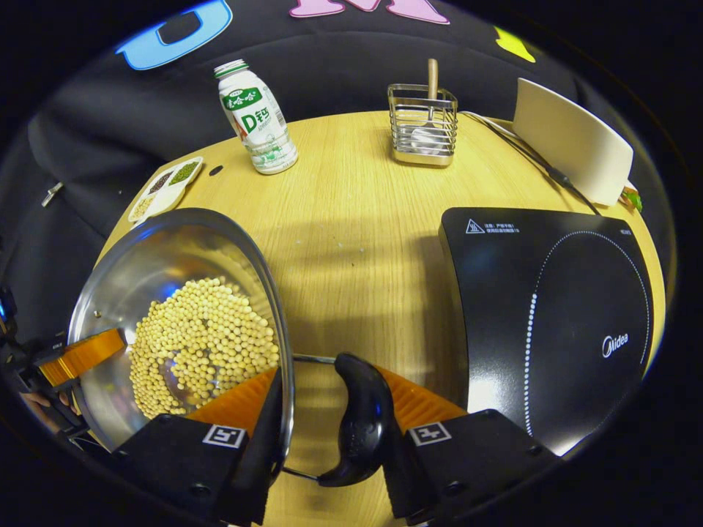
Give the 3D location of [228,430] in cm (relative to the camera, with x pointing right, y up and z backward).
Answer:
(-4.1, -6.6, -5.3)

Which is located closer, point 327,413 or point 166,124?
point 327,413

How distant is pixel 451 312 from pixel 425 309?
21mm

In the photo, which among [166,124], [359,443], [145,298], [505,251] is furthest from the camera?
[166,124]

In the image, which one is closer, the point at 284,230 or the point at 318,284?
the point at 318,284

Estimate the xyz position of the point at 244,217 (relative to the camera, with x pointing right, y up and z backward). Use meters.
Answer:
(-0.127, 0.064, -0.260)

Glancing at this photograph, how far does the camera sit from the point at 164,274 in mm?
181

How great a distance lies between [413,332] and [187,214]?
20.5 cm

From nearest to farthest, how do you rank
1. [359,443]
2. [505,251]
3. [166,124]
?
[359,443], [505,251], [166,124]

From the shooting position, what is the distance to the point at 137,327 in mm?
167

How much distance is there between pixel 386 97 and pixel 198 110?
474mm

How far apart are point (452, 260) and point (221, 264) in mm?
175

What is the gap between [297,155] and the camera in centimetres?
30.4

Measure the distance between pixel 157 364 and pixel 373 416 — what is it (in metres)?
0.216

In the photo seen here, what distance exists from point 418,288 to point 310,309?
89 mm

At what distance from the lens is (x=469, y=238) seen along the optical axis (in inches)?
5.54

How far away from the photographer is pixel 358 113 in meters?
0.379

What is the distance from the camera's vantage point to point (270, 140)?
0.250 meters

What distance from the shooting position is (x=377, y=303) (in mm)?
182

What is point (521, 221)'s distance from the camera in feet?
0.463

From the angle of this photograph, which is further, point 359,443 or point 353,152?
point 353,152

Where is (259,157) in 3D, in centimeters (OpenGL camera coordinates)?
(-11.8, 16.3, -26.9)

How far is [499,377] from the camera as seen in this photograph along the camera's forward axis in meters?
0.095
